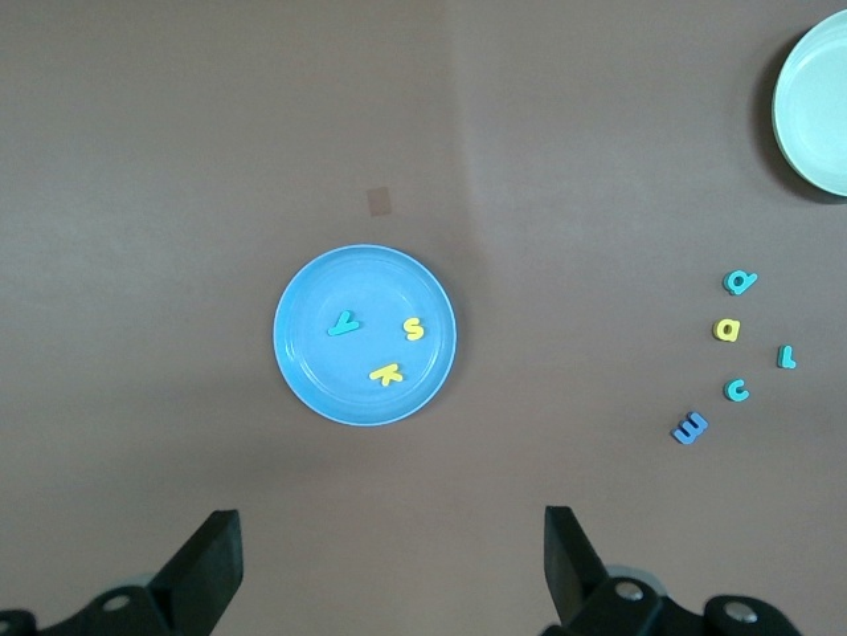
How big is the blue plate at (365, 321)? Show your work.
True size ≈ 19.7 cm
Edge pixels: (274, 335), (455, 335)
Apparent size = 455 − 274 = 181 px
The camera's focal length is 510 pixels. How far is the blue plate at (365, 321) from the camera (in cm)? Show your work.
Distance from the camera = focal length × true size ÷ apparent size = 510 × 19.7 ÷ 181 = 55.5 cm
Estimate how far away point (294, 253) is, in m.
0.569
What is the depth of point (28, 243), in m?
0.563
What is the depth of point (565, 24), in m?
0.550
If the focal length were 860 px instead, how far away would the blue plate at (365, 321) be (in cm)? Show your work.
Distance from the camera = focal length × true size ÷ apparent size = 860 × 19.7 ÷ 181 = 93.6 cm
